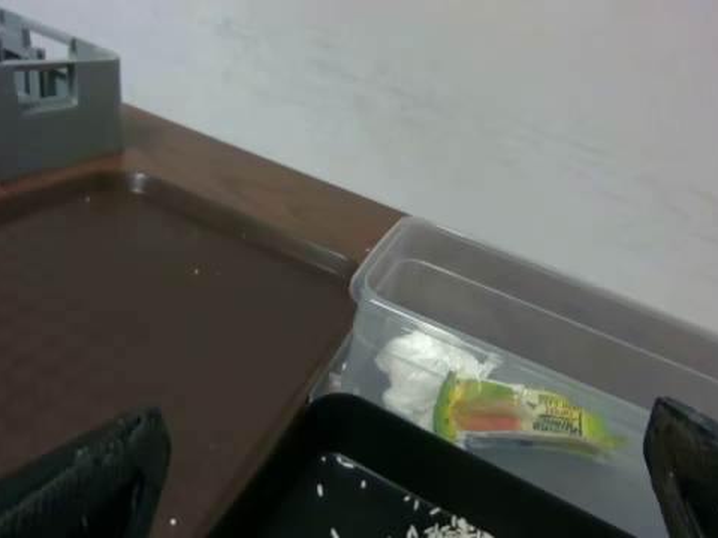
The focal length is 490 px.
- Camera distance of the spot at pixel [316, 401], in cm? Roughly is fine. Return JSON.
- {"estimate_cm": 27}
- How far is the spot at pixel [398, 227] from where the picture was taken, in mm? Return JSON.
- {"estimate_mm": 337}
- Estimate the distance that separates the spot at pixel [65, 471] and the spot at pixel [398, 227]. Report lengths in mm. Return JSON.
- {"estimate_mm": 279}
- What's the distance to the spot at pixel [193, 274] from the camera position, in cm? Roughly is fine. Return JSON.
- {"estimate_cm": 40}
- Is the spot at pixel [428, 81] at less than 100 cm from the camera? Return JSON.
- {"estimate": true}
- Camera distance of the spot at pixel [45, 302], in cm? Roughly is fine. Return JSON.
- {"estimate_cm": 34}
